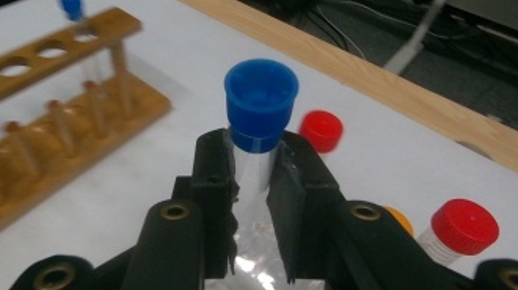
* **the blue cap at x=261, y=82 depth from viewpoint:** 0.07 meters
